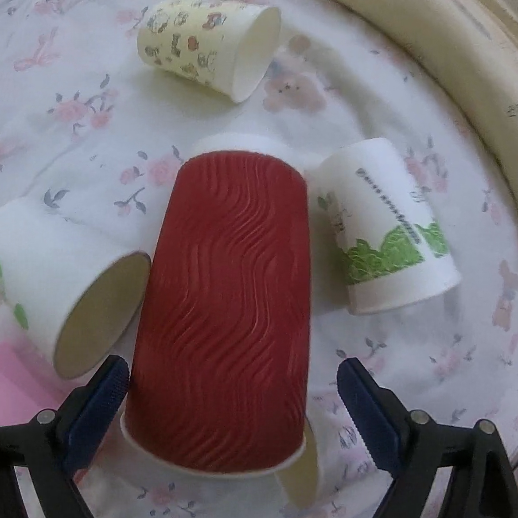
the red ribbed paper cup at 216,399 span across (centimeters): 6
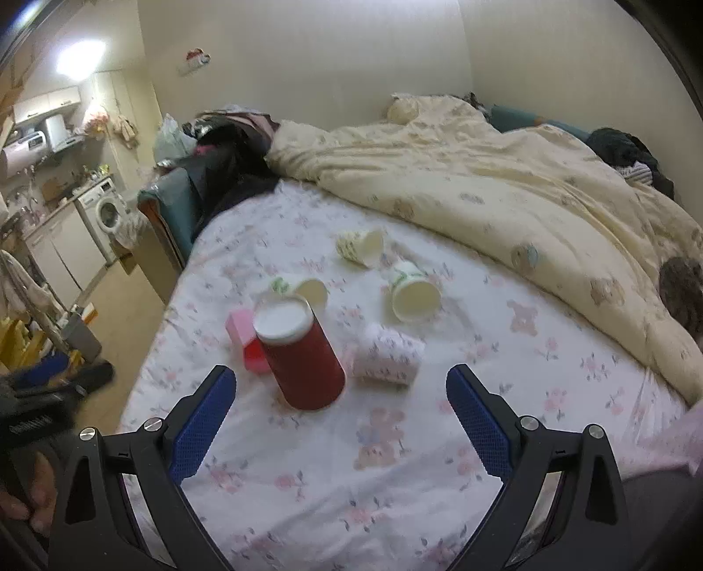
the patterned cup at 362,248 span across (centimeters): 6
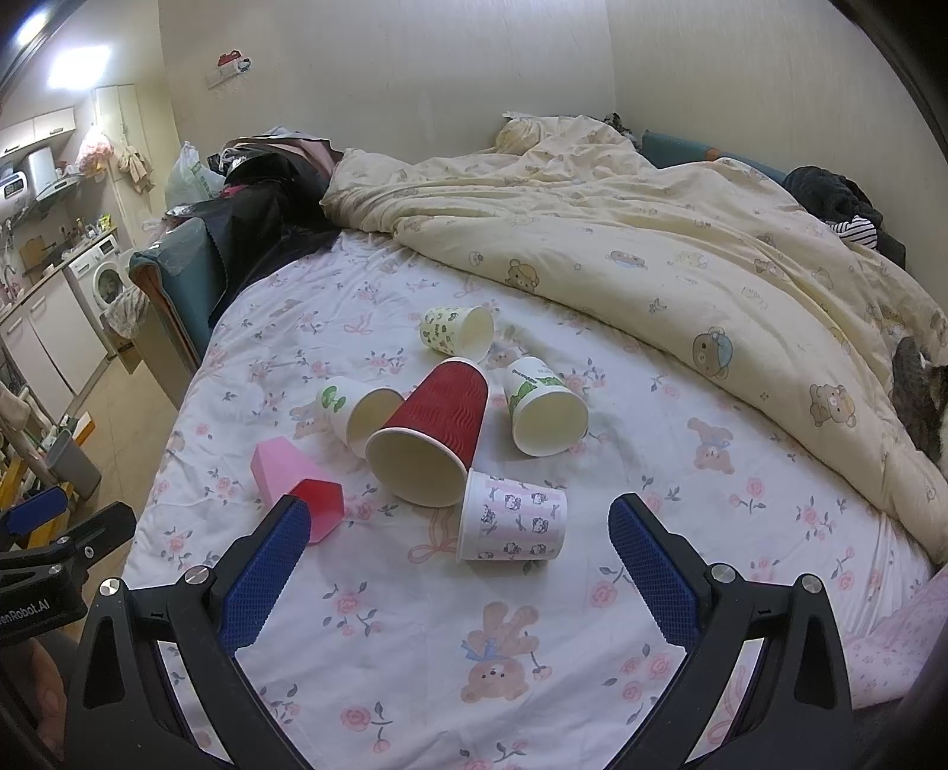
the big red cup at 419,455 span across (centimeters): 7
